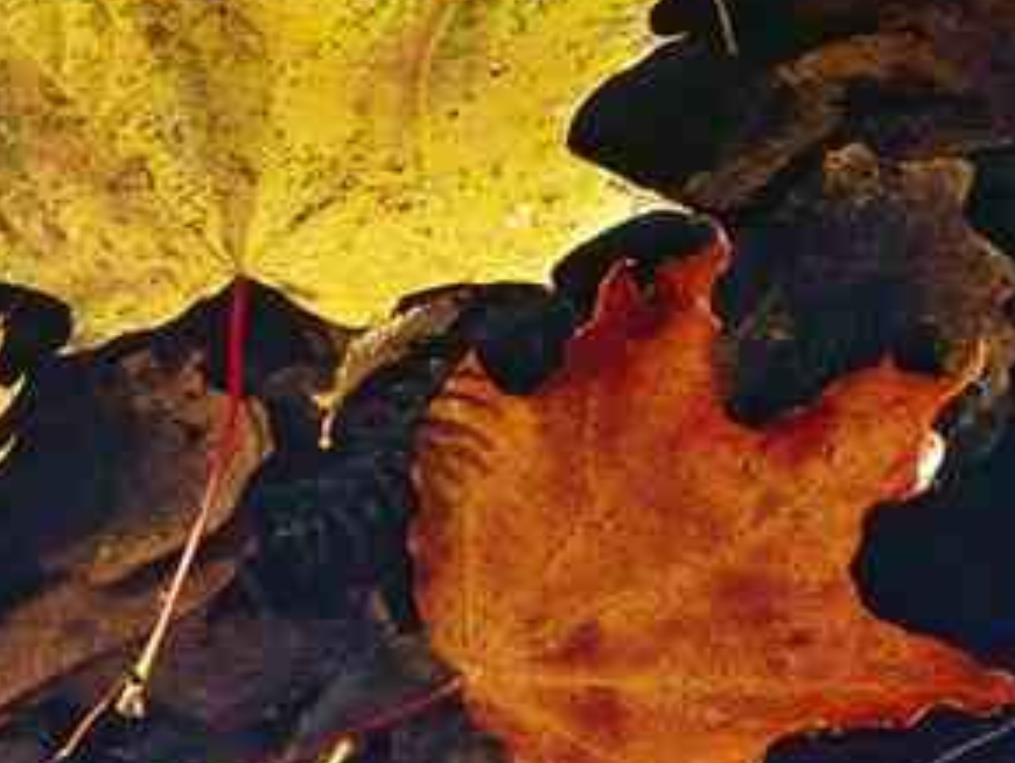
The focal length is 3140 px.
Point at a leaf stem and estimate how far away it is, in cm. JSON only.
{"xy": [204, 505], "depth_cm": 48.4}
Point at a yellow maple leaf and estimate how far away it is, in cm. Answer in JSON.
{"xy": [264, 99], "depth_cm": 46.3}
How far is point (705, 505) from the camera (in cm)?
45.9
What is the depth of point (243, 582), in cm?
49.2
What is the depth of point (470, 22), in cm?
45.6
